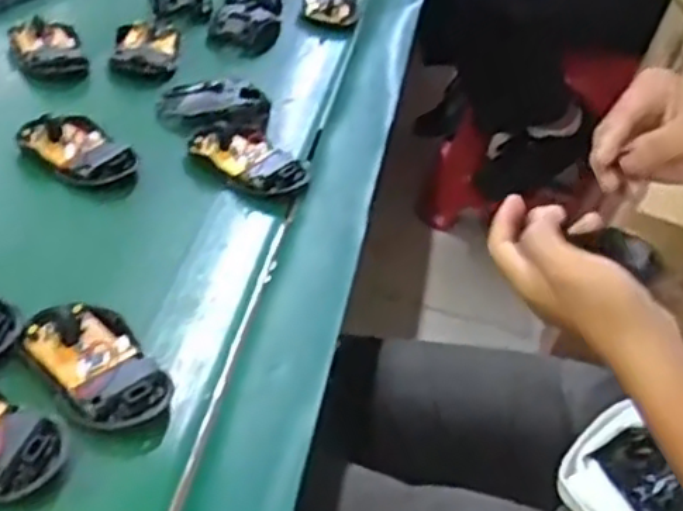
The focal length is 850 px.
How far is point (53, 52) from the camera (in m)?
0.717
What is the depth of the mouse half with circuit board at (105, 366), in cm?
45.5
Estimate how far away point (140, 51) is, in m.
0.738
